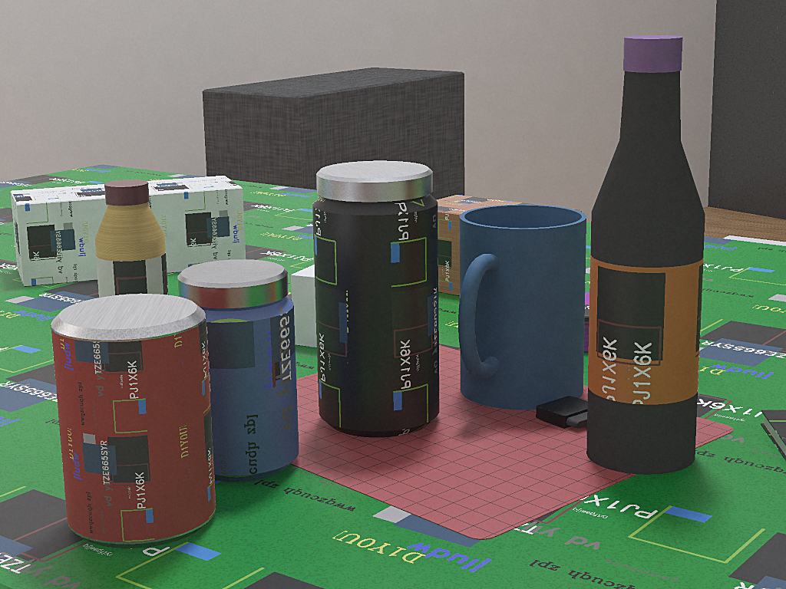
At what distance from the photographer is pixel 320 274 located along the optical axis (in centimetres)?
78.4

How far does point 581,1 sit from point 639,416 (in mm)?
3512

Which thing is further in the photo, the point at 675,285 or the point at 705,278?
the point at 705,278

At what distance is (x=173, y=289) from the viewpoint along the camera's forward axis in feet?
3.778

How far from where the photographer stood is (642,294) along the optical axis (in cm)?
70.8

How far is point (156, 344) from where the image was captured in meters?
0.630

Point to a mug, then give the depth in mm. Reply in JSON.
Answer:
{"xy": [521, 304], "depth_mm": 821}

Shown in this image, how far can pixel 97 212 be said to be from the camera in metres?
1.174

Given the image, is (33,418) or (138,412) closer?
(138,412)

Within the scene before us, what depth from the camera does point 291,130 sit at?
264.2 cm

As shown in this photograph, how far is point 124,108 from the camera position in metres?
3.208

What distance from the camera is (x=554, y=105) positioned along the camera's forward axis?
4.090 metres

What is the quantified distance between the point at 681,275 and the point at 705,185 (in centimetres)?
402.0

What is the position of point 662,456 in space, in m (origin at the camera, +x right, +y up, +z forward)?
(0.145, -0.087, 0.731)

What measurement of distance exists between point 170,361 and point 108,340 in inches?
1.22

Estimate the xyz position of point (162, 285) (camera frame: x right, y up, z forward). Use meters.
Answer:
(-0.161, 0.006, 0.948)

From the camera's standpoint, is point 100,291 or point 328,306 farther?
point 100,291

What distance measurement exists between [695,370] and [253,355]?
238mm

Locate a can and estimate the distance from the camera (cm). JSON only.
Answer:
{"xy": [134, 419], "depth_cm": 63.5}
